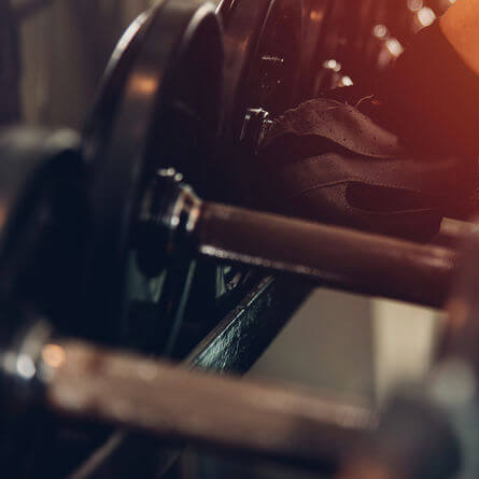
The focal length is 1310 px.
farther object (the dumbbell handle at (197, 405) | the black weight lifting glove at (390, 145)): the black weight lifting glove
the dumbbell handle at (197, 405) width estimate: 1.1 inches
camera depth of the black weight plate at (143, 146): 23.0 inches
